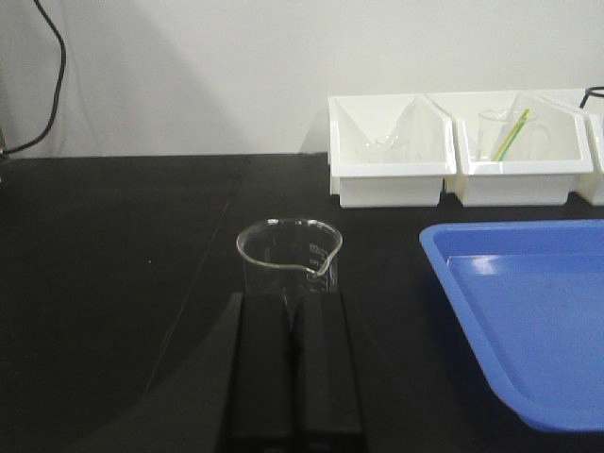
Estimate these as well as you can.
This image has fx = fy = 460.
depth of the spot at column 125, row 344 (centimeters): 39
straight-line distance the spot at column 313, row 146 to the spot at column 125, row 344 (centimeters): 55
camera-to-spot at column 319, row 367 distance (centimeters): 8
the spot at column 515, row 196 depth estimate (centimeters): 60
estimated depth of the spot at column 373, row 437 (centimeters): 7
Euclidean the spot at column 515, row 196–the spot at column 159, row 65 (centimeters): 61
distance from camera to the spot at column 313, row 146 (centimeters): 86
